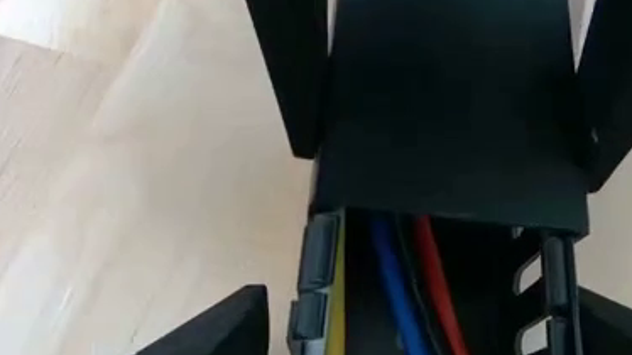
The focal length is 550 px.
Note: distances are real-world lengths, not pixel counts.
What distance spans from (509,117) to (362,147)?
2.9 cm

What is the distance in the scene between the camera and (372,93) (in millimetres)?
104

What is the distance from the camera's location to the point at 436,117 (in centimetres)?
10.2

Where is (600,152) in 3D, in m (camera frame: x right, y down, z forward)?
(0.051, -0.005, 0.095)

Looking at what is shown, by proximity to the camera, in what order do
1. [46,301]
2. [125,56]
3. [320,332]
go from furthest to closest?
[125,56] → [46,301] → [320,332]

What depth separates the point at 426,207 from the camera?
0.09 metres

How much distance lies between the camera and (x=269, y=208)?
147mm

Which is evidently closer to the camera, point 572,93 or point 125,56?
point 572,93

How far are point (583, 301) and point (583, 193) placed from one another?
19 millimetres

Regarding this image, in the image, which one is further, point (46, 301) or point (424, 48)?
point (46, 301)

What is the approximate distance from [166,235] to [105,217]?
1.7cm

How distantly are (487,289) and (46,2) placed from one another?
0.15 metres

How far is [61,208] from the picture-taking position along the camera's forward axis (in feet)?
0.48

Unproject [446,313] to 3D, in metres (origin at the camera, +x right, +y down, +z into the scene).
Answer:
(0.030, 0.031, 0.121)

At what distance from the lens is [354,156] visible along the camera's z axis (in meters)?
0.10

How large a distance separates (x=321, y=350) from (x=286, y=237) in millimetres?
55

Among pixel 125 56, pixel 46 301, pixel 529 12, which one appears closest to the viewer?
pixel 529 12

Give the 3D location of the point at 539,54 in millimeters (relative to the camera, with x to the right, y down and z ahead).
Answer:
(45, -25, 108)

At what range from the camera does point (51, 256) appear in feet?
0.47

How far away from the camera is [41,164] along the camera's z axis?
153 mm

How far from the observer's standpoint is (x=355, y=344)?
0.419 feet

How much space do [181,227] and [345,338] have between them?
5.2 cm

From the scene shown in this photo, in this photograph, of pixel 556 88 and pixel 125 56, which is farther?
pixel 125 56
